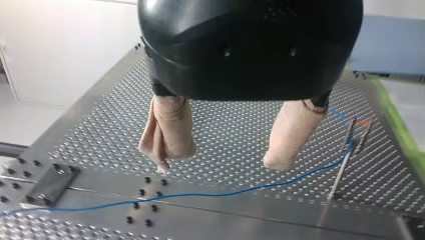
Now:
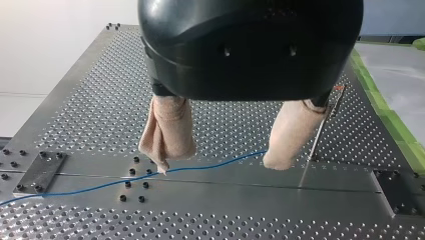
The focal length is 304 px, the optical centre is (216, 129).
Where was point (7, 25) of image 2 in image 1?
[42, 39]
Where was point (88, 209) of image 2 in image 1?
[93, 228]
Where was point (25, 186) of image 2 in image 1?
[33, 197]
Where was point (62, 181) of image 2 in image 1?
[71, 196]
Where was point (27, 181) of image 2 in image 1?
[36, 192]
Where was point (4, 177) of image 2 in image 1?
[15, 186]
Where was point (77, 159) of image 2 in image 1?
[89, 174]
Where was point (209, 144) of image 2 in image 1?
[224, 171]
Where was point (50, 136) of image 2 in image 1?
[65, 148]
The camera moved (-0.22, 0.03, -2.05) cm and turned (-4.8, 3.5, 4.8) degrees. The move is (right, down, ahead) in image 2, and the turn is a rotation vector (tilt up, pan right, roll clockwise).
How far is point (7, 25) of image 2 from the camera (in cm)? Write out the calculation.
Same point in image 1: (42, 39)
Lens distortion: small
Without the rotation = (42, 39) rotated by (4.8, -3.5, -4.8) degrees = (2, 23)
Shift in x = 2 − 7 = -5 px, too small to triangulate
Depth by eye ≈ 155.1 cm
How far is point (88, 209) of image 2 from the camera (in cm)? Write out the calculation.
Same point in image 1: (93, 228)
Lens distortion: small
Without the rotation = (93, 228) rotated by (4.8, -3.5, -4.8) degrees = (82, 213)
Shift in x = 82 − 88 = -6 px, too small to triangulate
Depth by eye ≈ 48.4 cm
